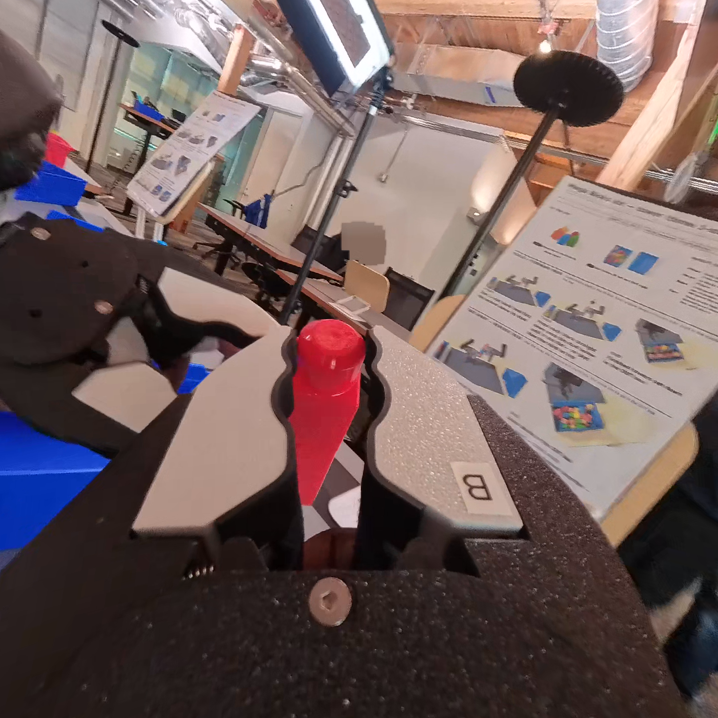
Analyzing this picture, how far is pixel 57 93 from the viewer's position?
0.092 metres

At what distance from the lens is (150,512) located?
0.207 feet

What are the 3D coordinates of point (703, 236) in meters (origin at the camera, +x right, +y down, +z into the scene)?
(0.411, -0.148, 0.457)

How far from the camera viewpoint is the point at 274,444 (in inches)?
3.09

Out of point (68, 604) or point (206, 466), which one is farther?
point (206, 466)

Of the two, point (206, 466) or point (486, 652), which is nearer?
point (486, 652)

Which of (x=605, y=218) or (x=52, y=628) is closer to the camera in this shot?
(x=52, y=628)

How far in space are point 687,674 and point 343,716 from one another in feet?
6.362

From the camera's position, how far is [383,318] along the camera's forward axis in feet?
8.425

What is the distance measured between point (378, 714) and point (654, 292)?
0.558 m

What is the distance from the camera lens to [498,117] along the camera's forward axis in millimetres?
4550

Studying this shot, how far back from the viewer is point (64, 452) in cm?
40.1

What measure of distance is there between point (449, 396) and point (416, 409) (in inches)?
0.44

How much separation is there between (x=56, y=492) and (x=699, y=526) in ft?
5.107

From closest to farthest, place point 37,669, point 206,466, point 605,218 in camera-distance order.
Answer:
point 37,669 → point 206,466 → point 605,218

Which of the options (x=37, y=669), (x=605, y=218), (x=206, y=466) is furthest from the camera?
(x=605, y=218)

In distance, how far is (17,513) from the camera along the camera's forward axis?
276 mm

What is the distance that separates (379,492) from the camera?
7.1 centimetres

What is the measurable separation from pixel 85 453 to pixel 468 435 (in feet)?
1.629

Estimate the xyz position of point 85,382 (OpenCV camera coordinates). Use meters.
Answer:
(-0.109, 0.009, 0.136)

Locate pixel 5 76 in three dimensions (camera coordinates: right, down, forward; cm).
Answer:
(-8.6, -6.9, 8.1)

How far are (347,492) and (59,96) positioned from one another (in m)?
0.593

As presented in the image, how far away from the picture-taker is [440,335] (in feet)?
1.787
